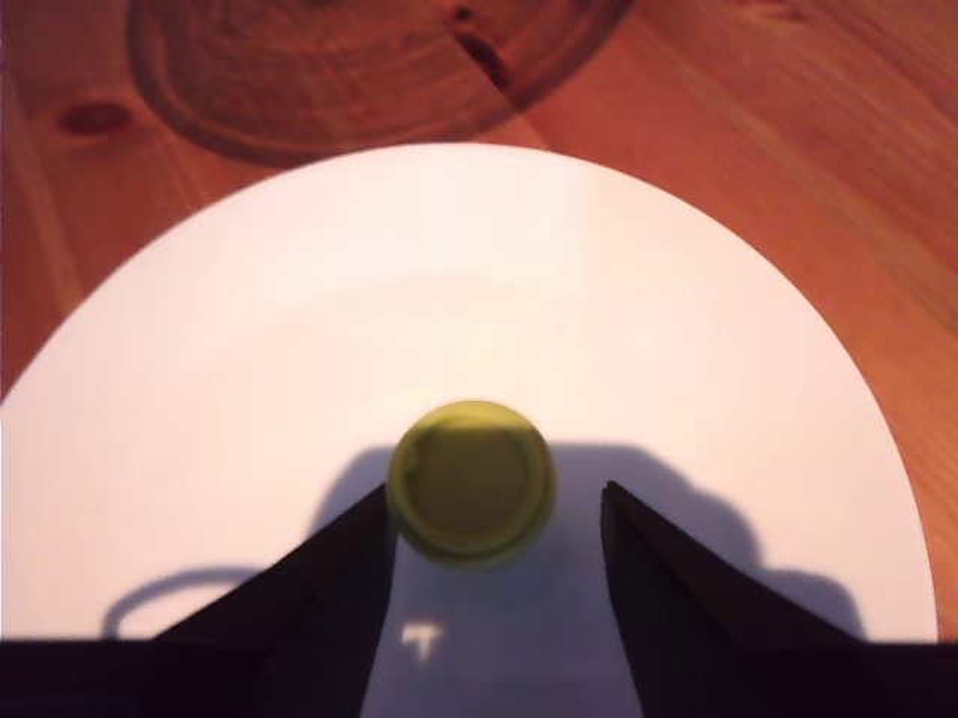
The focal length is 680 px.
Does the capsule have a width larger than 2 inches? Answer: no
